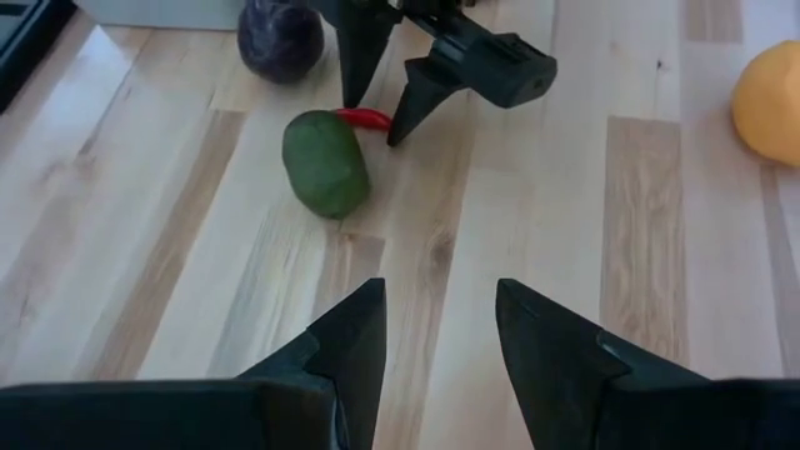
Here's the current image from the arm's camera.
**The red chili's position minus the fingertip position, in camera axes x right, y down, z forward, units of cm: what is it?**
(-3.9, -9.8, 17.8)

